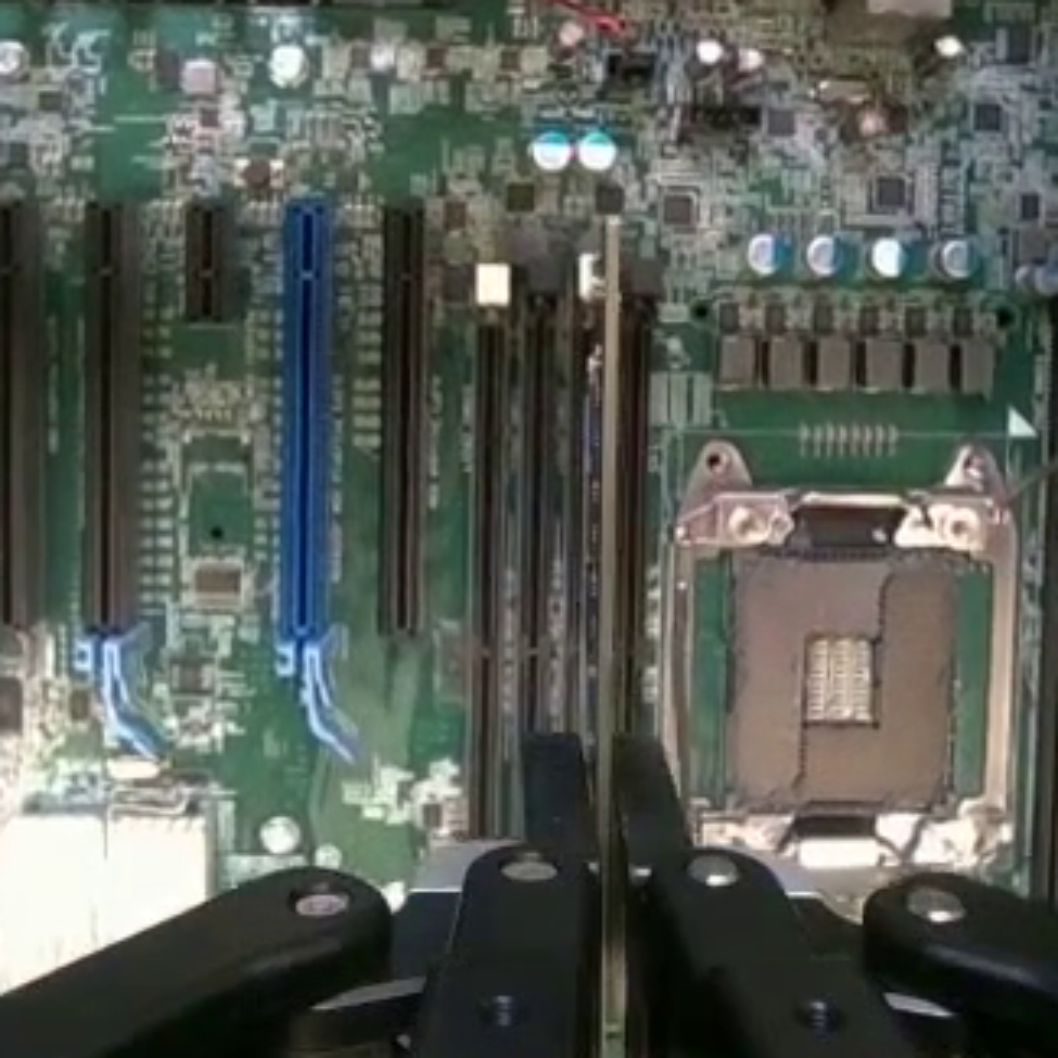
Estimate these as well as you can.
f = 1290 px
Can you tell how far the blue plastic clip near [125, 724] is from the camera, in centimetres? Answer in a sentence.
The image puts the blue plastic clip near [125, 724] at a depth of 25.9 centimetres.

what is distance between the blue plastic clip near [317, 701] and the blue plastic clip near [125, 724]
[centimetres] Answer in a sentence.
Between the blue plastic clip near [317, 701] and the blue plastic clip near [125, 724], the distance is 3.9 centimetres.

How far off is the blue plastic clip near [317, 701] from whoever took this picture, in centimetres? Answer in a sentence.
The blue plastic clip near [317, 701] has a depth from the camera of 26.5 centimetres.

